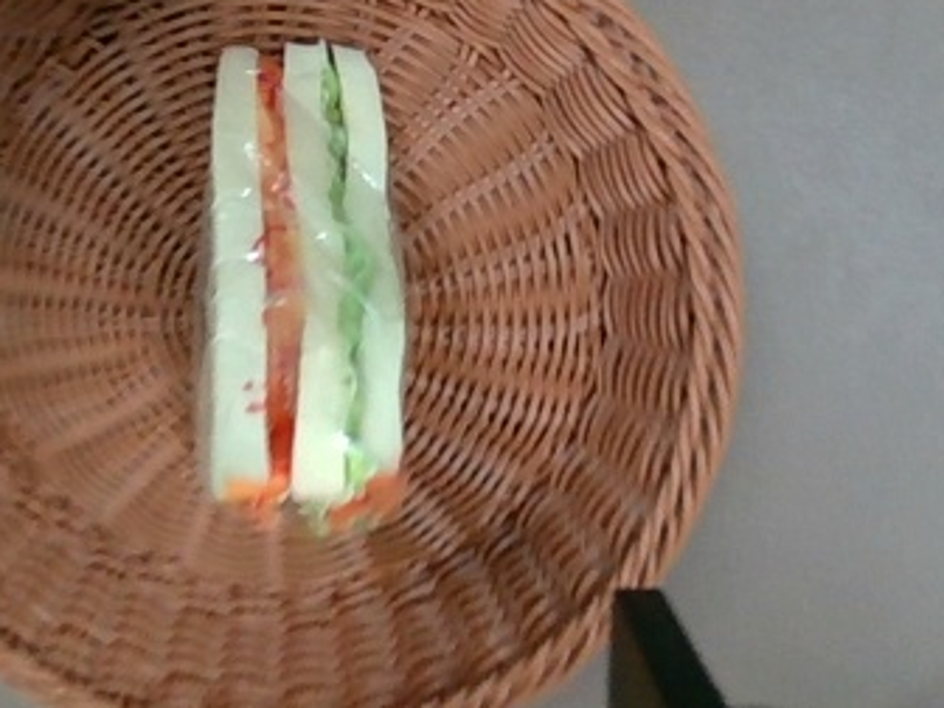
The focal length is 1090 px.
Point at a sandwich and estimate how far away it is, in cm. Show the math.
Pixel: (304, 273)
Edge pixels: (209, 282), (400, 286)
Span in pixels = √((400 − 209)² + (286 − 282)²) = 191 px
Real span ≈ 4.9 cm
Distance = focal length × real span / span in pixels = 1090 × 4.9 / 191 = 28.0 cm
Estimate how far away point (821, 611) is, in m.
0.388
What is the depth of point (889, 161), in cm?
35.0
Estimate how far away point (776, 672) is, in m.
0.395
